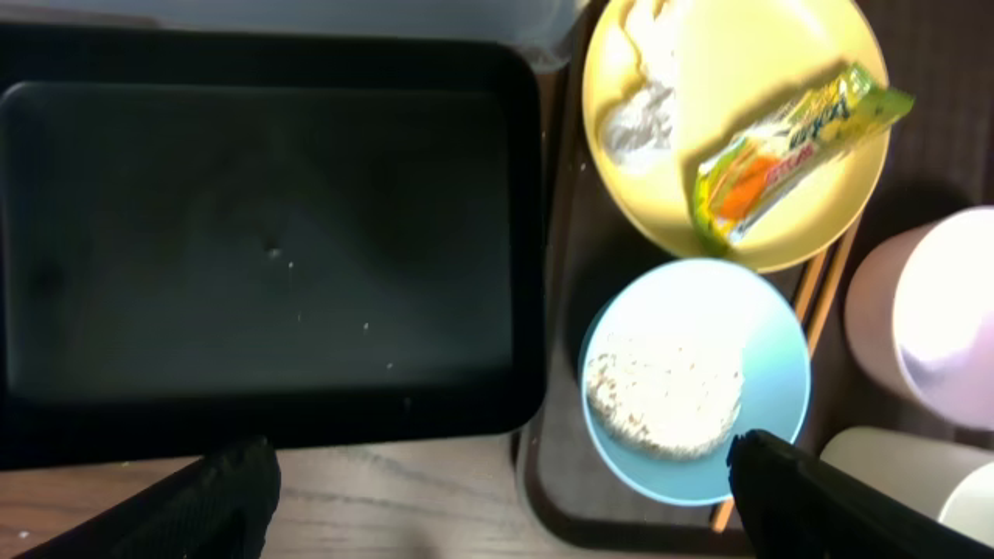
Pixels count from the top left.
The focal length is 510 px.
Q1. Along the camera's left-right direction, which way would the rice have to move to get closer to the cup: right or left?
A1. right

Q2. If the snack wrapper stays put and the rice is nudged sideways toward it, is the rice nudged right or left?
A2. right

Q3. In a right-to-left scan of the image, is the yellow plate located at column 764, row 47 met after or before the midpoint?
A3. before

